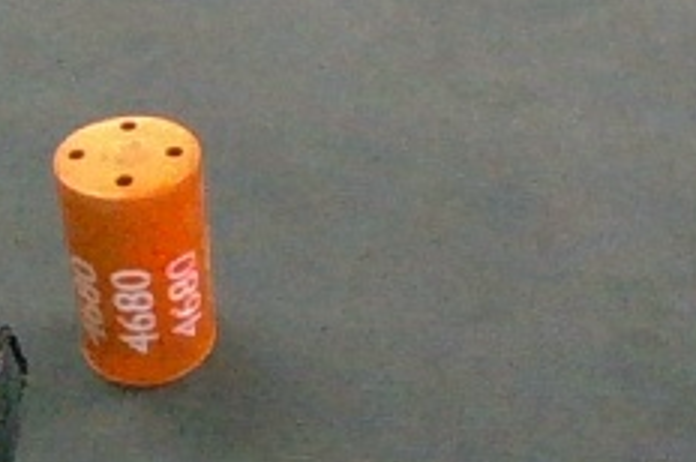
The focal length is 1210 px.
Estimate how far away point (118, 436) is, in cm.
38.6
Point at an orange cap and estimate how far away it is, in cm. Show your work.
Pixel: (139, 250)
Edges: (122, 115), (148, 384)
Apparent size = √((148 − 122)² + (384 − 115)²) = 270 px
Actual size ≈ 9.0 cm
Depth = focal length × actual size / apparent size = 1210 × 9.0 / 270 = 40.3 cm
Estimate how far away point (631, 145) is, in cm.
54.4
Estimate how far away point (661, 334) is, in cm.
43.5
